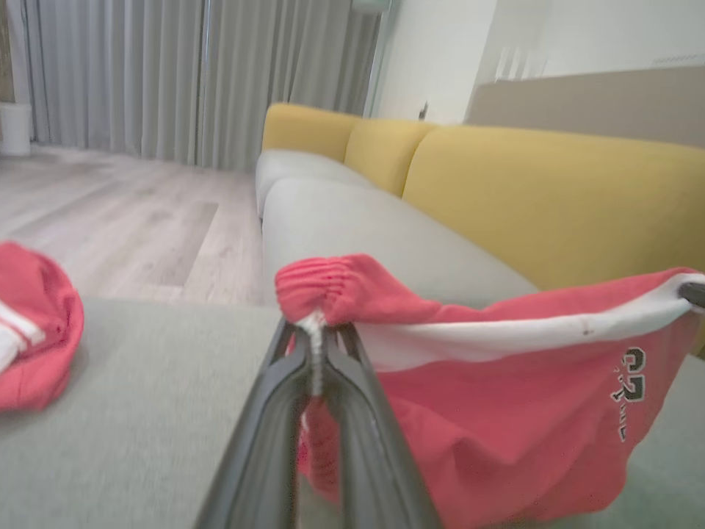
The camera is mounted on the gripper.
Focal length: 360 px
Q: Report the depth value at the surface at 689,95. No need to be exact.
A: 95 cm
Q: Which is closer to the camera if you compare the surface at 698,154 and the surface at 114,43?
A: the surface at 698,154
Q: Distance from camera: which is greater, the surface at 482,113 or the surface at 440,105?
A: the surface at 440,105
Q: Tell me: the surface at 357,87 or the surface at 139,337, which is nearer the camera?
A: the surface at 139,337
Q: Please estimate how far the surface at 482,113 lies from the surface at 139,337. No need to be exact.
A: 186 cm
